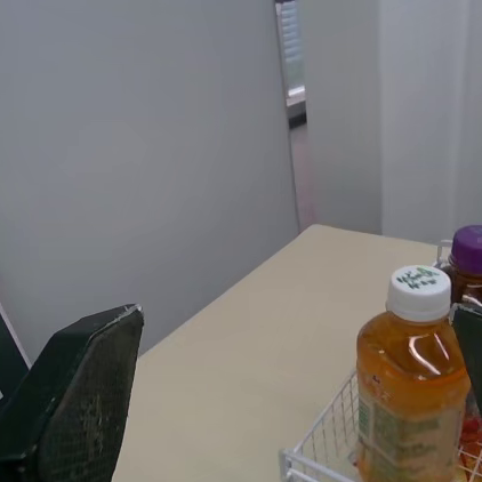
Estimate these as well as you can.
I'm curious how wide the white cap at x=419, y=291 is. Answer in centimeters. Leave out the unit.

3.1

